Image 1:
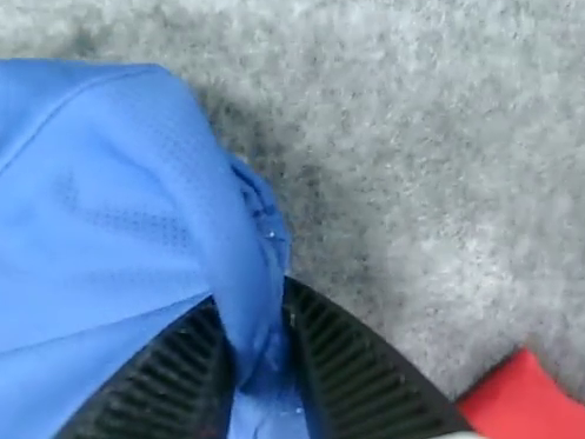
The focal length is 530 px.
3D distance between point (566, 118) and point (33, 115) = 11.9 cm
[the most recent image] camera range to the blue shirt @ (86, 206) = 12.0 cm
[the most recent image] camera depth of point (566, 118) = 12.5 cm
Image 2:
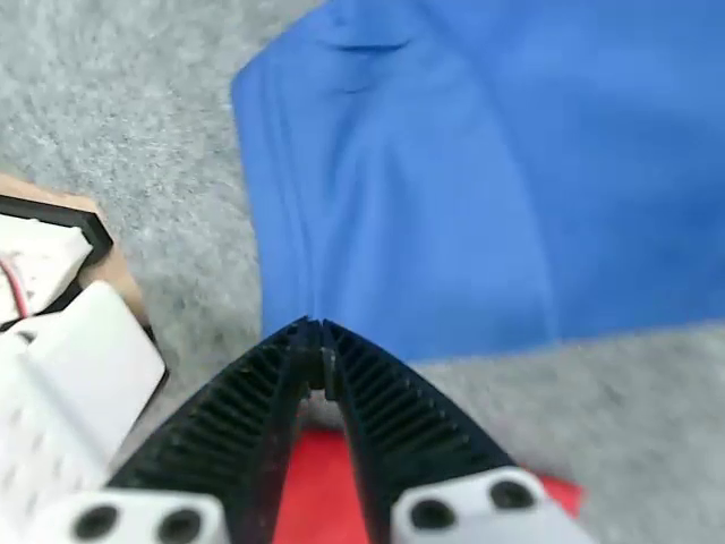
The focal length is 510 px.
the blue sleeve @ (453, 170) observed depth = 17.3 cm
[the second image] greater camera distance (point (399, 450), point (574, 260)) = Point (574, 260)
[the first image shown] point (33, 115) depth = 11.2 cm
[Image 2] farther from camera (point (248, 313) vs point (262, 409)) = Point (248, 313)
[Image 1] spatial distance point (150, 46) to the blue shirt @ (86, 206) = 4.0 cm
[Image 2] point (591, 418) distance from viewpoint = 21.9 cm
